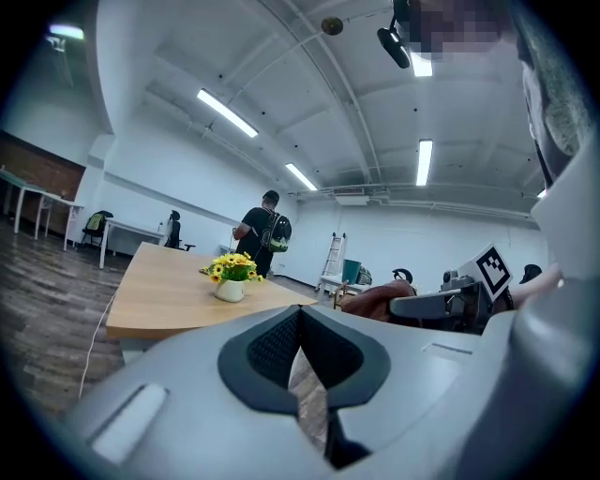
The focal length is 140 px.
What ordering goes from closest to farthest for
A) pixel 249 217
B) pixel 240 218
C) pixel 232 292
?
pixel 232 292 → pixel 249 217 → pixel 240 218

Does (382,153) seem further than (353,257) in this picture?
No

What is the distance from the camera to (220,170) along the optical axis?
10.015ft

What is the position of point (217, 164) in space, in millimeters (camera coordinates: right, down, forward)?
(-2005, -1770, 2967)

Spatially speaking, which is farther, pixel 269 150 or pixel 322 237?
pixel 322 237

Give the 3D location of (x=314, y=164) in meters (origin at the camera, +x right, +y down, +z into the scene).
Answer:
(0.407, -1.986, 3.633)

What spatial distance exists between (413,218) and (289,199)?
406.6cm

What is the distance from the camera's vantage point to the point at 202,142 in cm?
255.1

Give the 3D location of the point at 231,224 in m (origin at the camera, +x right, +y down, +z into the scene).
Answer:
(-1.826, -0.319, 3.537)

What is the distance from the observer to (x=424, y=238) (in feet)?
9.95

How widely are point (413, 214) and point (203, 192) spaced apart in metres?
5.44

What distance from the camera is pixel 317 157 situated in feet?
11.01

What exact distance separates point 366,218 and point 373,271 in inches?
61.73

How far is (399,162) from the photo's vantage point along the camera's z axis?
9.106 feet

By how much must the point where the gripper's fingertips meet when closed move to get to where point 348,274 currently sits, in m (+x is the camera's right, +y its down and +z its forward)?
(0.575, 0.401, 1.505)

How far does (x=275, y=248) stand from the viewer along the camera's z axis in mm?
1426

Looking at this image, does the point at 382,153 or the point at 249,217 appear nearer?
the point at 249,217

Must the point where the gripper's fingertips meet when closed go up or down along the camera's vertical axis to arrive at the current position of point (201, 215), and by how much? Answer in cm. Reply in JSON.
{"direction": "up", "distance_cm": 55.8}

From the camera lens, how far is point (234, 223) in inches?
142.22

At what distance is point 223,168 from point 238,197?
0.85 meters

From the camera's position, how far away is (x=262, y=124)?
236.3cm

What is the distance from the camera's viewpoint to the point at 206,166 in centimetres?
276.3

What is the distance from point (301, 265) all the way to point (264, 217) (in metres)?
3.57

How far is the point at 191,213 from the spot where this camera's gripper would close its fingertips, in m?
3.66

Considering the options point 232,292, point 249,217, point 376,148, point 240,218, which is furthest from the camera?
point 240,218

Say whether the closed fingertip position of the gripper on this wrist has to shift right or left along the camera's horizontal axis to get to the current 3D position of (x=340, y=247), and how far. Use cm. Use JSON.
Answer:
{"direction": "right", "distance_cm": 121.6}

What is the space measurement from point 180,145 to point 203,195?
1.25 metres
